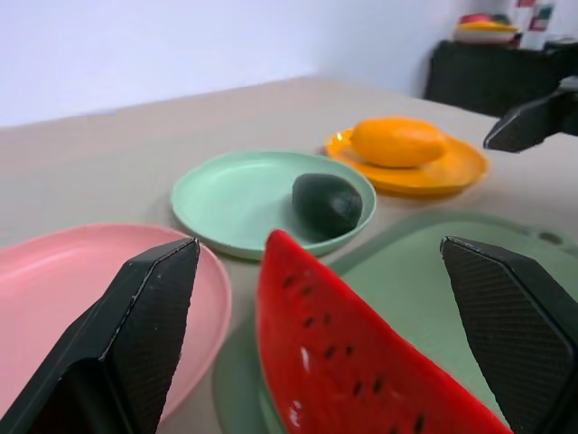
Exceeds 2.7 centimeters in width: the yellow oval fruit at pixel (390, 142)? yep
